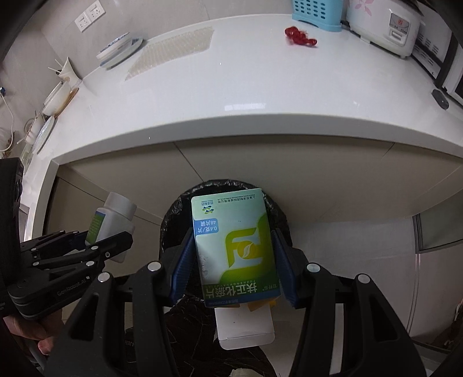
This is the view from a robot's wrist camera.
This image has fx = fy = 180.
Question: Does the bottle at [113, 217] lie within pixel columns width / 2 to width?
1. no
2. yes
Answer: 1

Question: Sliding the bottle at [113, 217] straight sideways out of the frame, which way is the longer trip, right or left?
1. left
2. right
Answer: 2

